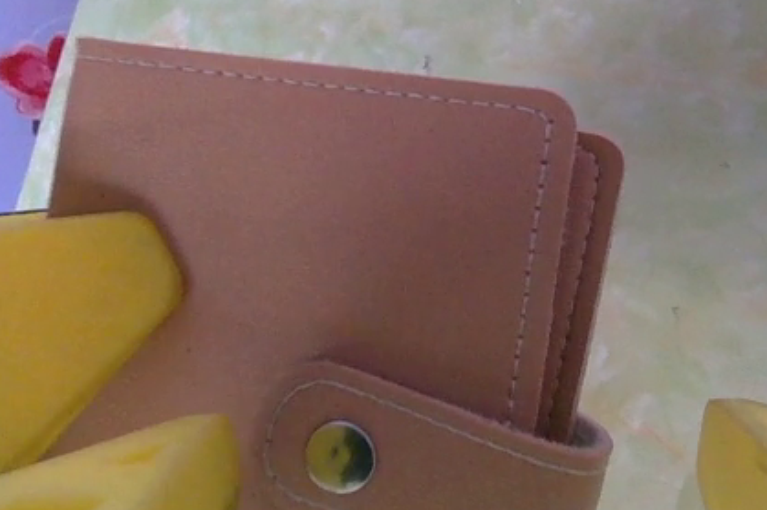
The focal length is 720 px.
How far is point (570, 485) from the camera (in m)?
0.091
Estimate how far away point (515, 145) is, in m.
0.096
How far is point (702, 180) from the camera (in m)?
0.224
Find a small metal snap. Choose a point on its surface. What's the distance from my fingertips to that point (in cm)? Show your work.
Where the fingertips would meet: at (467, 440), depth ≈ 9.3 cm
Small metal snap: at (341, 457), depth ≈ 9.7 cm
Forward = object depth - fingertip depth = 9.7 - 9.3 = 0.4 cm
Right of the fingertips ≈ -1.7 cm
Down from the fingertips ≈ 0.4 cm
Straight-line distance = sqrt(forward^2 + right^2 + down^2) = sqrt(0.4^2 + (-1.7)^2 + 0.4^2) = 1.8 cm
